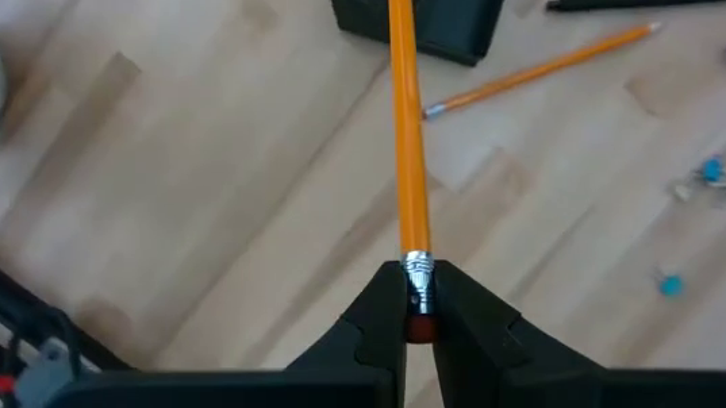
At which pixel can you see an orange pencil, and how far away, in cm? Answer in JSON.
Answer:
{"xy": [404, 118], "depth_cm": 11.5}

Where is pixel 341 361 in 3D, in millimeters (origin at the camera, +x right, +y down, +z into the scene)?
(-3, 22, 60)

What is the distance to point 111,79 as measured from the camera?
0.335m

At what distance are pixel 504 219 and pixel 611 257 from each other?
0.297 ft

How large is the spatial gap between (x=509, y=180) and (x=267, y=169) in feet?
0.610

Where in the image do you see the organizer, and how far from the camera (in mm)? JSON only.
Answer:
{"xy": [448, 11], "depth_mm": 314}

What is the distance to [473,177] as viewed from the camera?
33.3cm

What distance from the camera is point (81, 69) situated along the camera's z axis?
33.5 centimetres

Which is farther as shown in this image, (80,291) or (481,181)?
(80,291)

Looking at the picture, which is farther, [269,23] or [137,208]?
[137,208]

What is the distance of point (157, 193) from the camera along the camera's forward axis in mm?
347

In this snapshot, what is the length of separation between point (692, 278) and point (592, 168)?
0.123 metres

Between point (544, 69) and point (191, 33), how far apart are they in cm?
26.2

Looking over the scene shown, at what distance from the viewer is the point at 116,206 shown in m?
0.351

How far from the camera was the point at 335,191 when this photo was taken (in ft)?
1.115

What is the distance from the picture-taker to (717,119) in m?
0.317

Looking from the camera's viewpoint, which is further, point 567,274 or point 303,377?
point 567,274

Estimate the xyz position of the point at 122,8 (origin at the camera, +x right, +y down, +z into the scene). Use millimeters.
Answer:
(-178, -145, 327)

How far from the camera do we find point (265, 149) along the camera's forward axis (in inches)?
13.29
